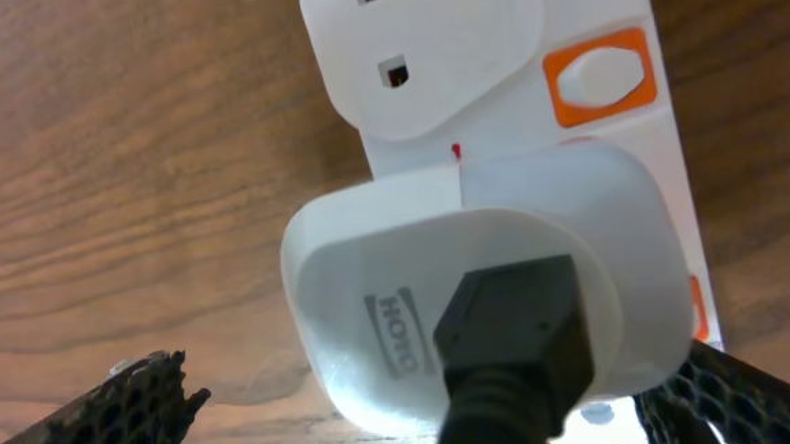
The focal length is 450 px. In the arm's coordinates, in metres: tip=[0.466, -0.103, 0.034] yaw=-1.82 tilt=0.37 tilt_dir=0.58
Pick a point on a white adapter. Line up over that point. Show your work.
White adapter: pixel (364, 277)
Where the gripper would land: (385, 376)
Offset right in the picture ≈ 0.000 m
Offset up in the picture ≈ 0.028 m
Picture right, in the arm's axes = (cos(yaw), sin(yaw)) = (cos(-1.82), sin(-1.82)) = (-0.247, -0.969)
Picture up, in the arm's axes = (-sin(yaw), cos(yaw)) = (0.969, -0.247)
Move = offset right · picture right + offset up · picture up = 0.000 · (-0.247, -0.969) + 0.028 · (0.969, -0.247) = (0.027, -0.007) m
Target = tip + move = (0.466, -0.103) + (0.027, -0.007) = (0.493, -0.110) m
Length of the move = √(0.027² + (-0.007)²) = 0.028 m
Lined up already (within 0.02 m)? 0.028 ≥ 0.02, so no
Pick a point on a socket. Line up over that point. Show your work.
Socket: pixel (597, 23)
Where the gripper would land: (385, 376)
Offset right in the picture ≈ 0.038 m
Offset up in the picture ≈ 0.073 m
Picture right, in the arm's axes = (cos(yaw), sin(yaw)) = (cos(-1.82), sin(-1.82)) = (-0.247, -0.969)
Picture up, in the arm's axes = (-sin(yaw), cos(yaw)) = (0.969, -0.247)
Move = offset right · picture right + offset up · picture up = 0.038 · (-0.247, -0.969) + 0.073 · (0.969, -0.247) = (0.061, -0.055) m
Target = tip + move = (0.466, -0.103) + (0.061, -0.055) = (0.527, -0.158) m
Length of the move = √(0.061² + (-0.055)²) = 0.082 m
Lined up already (within 0.02 m)? 0.082 ≥ 0.02, so no
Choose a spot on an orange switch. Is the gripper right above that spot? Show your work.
Orange switch: pixel (604, 80)
Where the gripper would land: (385, 376)
Offset right in the picture ≈ 0.040 m
Offset up in the picture ≈ 0.062 m
Picture right, in the arm's axes = (cos(yaw), sin(yaw)) = (cos(-1.82), sin(-1.82)) = (-0.247, -0.969)
Picture up, in the arm's axes = (-sin(yaw), cos(yaw)) = (0.969, -0.247)
Move = offset right · picture right + offset up · picture up = 0.040 · (-0.247, -0.969) + 0.062 · (0.969, -0.247) = (0.050, -0.054) m
Target = tip + move = (0.466, -0.103) + (0.050, -0.054) = (0.516, -0.157) m
Length of the move = √(0.050² + (-0.054)²) = 0.074 m
Lined up (within 0.02 m)? 0.074 ≥ 0.02, so no
